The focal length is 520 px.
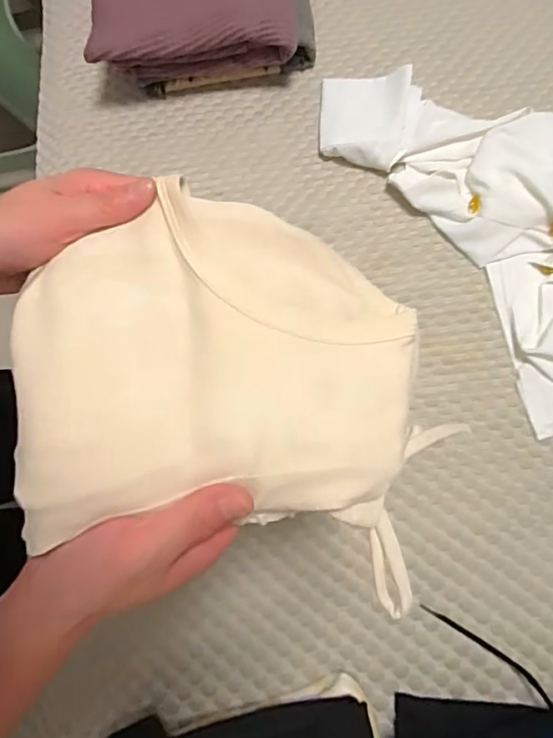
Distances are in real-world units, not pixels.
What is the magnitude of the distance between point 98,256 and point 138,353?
2.43 inches

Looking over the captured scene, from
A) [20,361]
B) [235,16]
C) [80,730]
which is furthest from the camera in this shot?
[80,730]

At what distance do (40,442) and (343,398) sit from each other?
0.468 ft

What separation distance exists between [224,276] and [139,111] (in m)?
0.482

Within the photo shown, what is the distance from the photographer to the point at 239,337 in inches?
10.73

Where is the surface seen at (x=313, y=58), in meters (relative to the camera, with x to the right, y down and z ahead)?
(0.046, -0.402, 0.600)

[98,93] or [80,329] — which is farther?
[98,93]

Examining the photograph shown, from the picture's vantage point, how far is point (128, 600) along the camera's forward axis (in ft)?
0.911

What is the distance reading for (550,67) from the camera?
0.581 meters

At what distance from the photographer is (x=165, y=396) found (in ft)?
0.891

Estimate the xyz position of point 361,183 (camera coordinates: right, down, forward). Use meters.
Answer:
(0.106, -0.233, 0.608)

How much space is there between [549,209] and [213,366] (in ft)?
1.534

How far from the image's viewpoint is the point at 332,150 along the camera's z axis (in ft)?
1.931

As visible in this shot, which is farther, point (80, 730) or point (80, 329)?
point (80, 730)

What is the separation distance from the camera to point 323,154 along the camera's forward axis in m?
0.598

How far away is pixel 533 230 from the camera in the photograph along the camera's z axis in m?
0.557

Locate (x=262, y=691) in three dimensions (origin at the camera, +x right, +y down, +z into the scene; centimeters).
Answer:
(-0.7, 28.9, 58.4)

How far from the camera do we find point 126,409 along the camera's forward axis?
271mm

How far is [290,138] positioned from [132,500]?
50.5cm

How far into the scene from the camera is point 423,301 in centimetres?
59.3

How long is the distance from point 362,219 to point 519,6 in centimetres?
37.5

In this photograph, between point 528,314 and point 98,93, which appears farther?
point 98,93

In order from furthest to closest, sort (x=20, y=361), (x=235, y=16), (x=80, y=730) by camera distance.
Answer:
(x=80, y=730)
(x=235, y=16)
(x=20, y=361)
